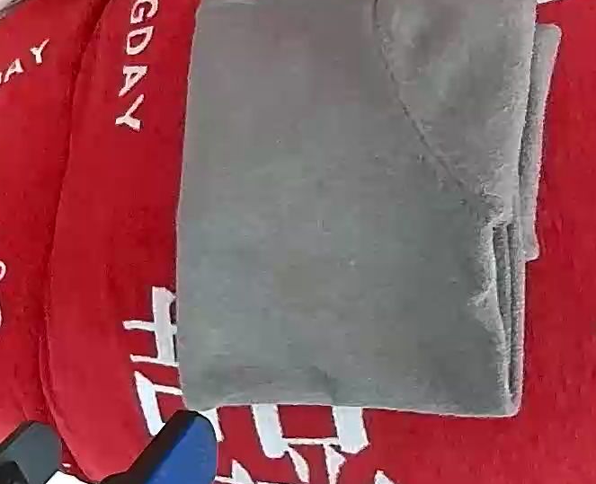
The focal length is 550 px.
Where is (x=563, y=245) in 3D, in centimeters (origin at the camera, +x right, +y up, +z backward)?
(14.5, -0.2, -28.0)

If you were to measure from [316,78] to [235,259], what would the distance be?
0.367 ft

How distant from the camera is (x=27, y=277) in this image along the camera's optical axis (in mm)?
506

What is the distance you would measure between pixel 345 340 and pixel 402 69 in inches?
5.84

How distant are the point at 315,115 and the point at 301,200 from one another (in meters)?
0.049

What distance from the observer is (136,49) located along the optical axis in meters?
0.470

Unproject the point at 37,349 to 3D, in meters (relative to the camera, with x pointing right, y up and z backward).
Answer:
(-0.263, -0.100, -0.497)

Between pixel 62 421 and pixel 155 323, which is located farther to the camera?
pixel 62 421

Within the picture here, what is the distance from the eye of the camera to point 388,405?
0.939 ft

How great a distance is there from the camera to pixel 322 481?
0.344m

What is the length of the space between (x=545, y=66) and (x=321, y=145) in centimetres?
13.2

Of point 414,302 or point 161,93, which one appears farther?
point 161,93

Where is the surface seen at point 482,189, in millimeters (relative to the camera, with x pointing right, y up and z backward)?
(87, 25, -252)

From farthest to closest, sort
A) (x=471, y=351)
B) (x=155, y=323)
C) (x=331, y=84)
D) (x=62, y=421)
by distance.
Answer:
(x=62, y=421) → (x=155, y=323) → (x=331, y=84) → (x=471, y=351)

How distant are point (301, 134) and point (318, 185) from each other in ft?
0.106

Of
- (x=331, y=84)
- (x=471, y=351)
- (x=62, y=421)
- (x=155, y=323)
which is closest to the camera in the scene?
(x=471, y=351)

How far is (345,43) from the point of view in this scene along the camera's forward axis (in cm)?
30.7

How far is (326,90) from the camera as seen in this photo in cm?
30.4

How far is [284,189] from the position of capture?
30.6 centimetres

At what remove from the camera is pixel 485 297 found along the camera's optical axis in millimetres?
256

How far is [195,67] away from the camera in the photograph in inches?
14.29

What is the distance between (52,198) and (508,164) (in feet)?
1.419
